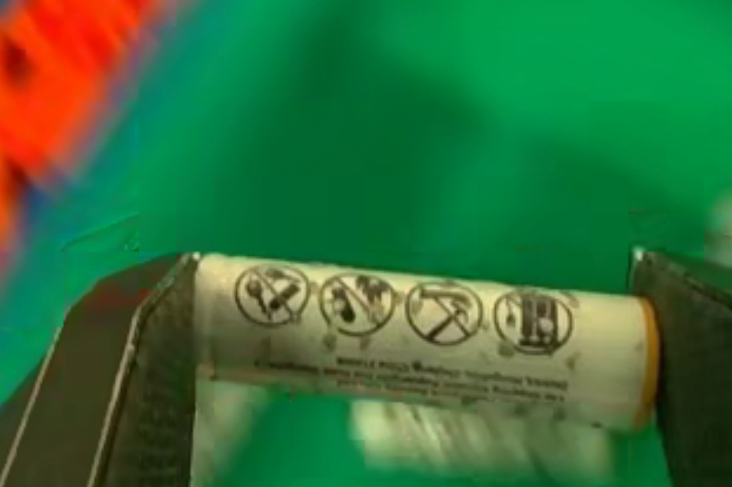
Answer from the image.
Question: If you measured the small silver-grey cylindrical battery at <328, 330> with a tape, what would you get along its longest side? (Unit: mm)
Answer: 47 millimeters

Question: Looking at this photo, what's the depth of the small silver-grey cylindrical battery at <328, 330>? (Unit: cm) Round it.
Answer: 10 centimeters

